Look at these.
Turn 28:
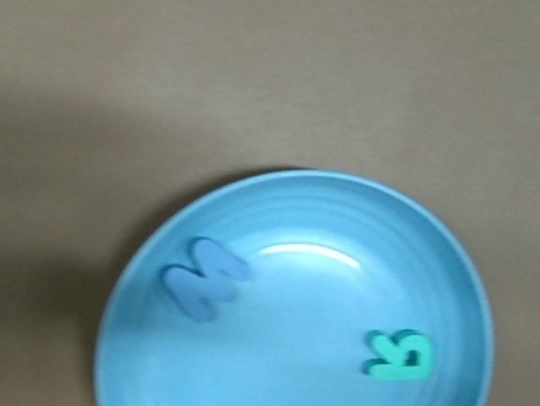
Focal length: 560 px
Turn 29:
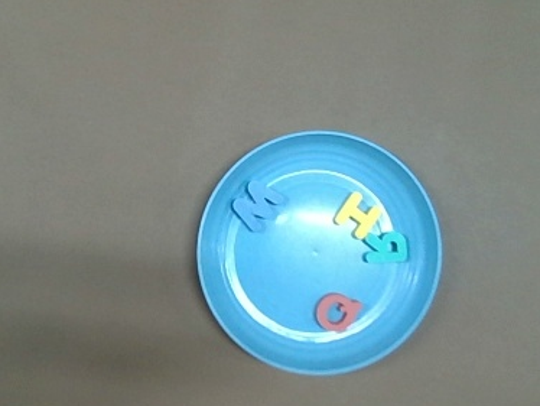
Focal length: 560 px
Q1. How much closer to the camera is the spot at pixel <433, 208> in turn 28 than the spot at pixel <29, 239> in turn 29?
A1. 16.6 centimetres

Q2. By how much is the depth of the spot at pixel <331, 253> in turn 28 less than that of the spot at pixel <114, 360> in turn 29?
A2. 17.8 centimetres

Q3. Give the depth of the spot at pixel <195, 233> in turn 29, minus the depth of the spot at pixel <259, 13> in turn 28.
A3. 20.0 centimetres

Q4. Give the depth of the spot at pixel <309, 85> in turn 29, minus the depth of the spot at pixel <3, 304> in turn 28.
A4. 22.1 centimetres

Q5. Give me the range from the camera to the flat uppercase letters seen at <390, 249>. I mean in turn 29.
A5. 48.1 centimetres

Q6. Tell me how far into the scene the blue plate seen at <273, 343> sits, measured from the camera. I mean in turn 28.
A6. 28.7 centimetres

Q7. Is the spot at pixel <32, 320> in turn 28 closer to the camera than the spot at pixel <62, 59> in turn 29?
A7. Yep

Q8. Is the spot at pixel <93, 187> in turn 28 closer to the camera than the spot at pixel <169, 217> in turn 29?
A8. Yep

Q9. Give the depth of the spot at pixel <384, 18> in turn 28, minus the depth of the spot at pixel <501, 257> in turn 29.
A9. -20.1 centimetres

